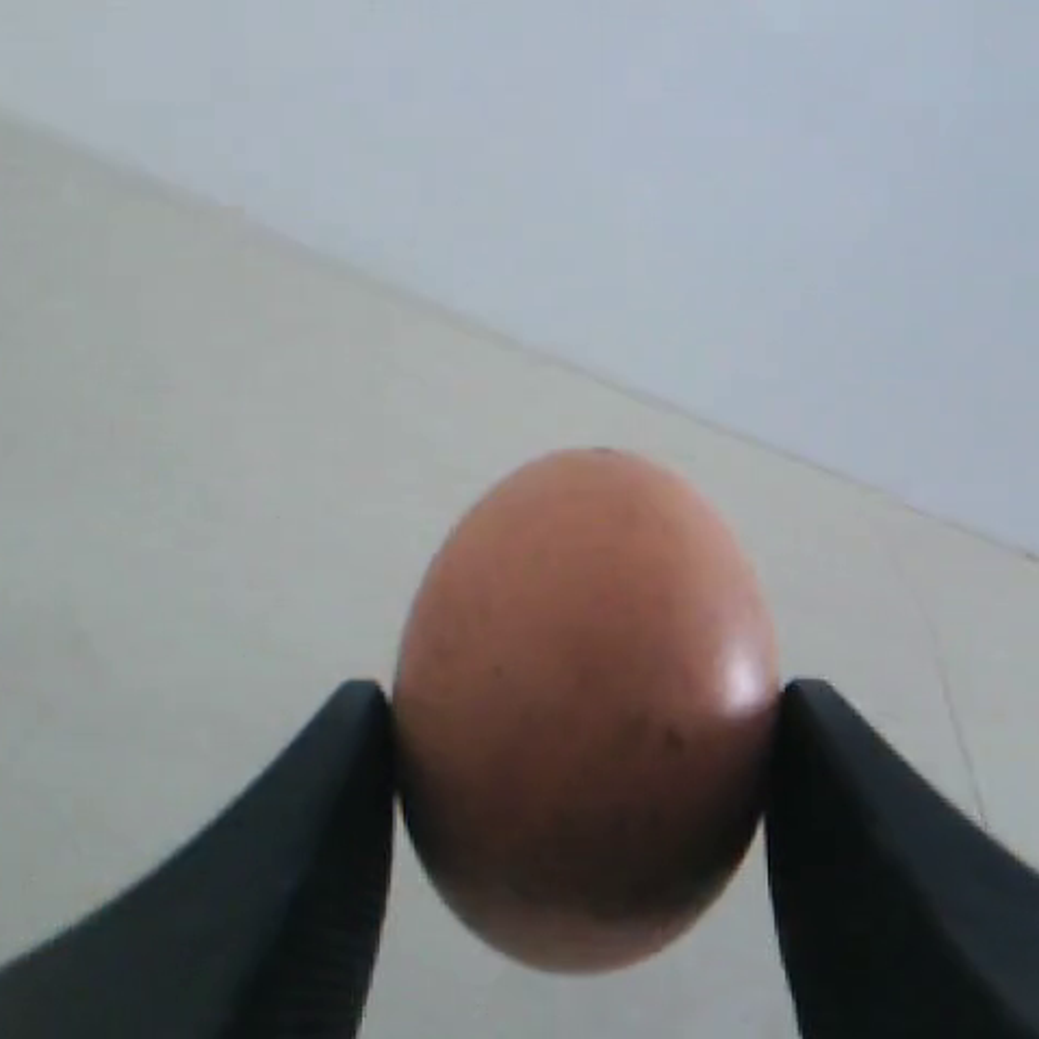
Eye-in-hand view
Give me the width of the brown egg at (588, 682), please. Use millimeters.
I'd estimate 38 millimeters.
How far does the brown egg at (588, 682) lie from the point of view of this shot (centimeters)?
Roughly 10.3 centimeters from the viewpoint.
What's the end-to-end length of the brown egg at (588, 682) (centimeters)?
Approximately 5.5 centimeters.
